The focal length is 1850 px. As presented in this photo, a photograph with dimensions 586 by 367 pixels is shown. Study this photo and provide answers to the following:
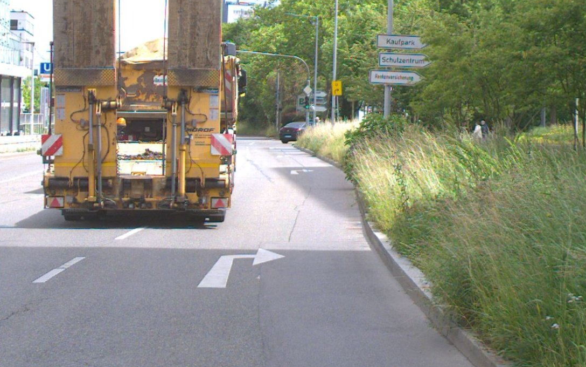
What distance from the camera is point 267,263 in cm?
1943

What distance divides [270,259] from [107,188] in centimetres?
498

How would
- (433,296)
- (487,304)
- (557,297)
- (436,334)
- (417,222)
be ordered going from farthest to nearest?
(417,222)
(433,296)
(436,334)
(487,304)
(557,297)

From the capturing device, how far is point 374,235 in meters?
24.4

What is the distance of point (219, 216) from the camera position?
25822 mm

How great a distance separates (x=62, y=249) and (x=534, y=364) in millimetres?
11370

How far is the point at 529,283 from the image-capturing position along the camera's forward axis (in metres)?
10.6

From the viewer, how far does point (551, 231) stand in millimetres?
10975

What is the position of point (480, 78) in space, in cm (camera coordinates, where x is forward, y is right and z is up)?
(4120, 416, 232)

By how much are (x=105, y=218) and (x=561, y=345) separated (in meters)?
16.6

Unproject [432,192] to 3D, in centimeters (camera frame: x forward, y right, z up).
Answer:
(2160, 163, -10)

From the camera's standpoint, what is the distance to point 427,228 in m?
18.9

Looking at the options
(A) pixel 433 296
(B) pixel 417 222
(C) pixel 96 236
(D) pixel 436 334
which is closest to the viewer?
(D) pixel 436 334

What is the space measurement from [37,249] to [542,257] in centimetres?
1103

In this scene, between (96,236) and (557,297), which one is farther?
(96,236)

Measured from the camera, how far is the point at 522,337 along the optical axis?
1069cm

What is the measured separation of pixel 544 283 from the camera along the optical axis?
1039 cm

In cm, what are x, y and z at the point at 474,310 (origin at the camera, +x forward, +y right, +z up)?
(1228, 120, -83)

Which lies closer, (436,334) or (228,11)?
(436,334)

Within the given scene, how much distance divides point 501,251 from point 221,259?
7579 millimetres

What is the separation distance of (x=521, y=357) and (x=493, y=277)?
1.52 meters

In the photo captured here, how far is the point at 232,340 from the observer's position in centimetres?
1277
